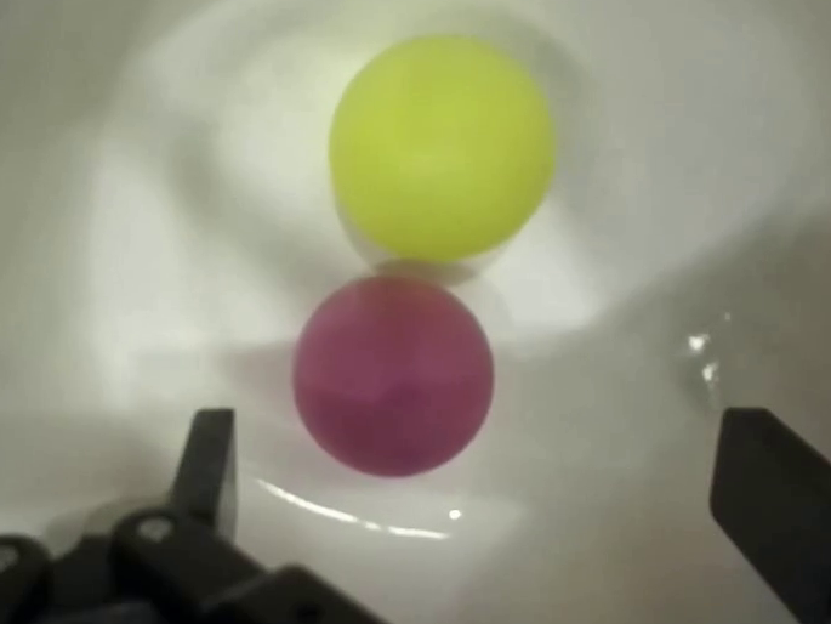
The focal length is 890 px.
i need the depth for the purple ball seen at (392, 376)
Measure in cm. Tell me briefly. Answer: 17.0 centimetres or so.
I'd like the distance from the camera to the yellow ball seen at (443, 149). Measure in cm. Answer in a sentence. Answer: Its depth is about 14.3 centimetres.
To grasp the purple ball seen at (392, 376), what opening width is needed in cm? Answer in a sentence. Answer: I'd put it at 4.0 centimetres.
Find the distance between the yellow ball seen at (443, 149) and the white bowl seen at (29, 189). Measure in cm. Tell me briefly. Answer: Looks like 6.8 centimetres.
